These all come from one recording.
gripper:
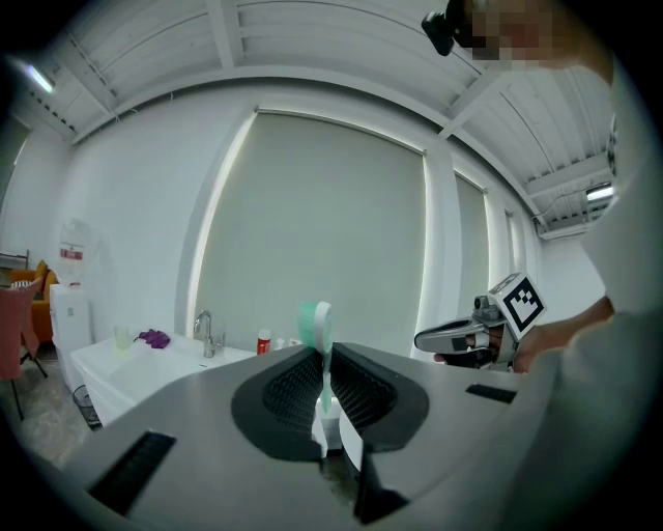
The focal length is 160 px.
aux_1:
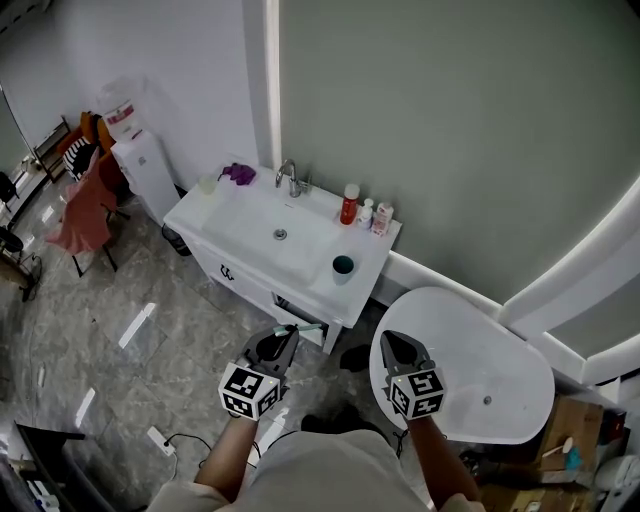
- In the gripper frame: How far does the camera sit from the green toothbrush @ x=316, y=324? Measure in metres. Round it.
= 0.08
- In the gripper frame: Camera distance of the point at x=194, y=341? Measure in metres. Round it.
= 0.64
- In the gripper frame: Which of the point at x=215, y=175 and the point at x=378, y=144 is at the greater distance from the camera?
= point at x=378, y=144
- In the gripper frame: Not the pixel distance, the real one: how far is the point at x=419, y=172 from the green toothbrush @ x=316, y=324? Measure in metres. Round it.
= 1.60
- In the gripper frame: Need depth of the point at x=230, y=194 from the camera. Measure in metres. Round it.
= 0.87
